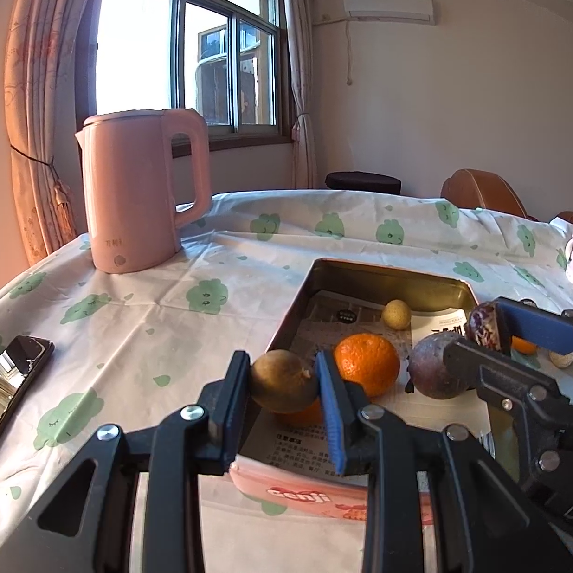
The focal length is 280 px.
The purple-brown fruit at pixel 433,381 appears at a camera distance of 15 cm.
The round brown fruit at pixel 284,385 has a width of 3 cm.
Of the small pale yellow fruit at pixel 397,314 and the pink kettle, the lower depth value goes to the small pale yellow fruit.
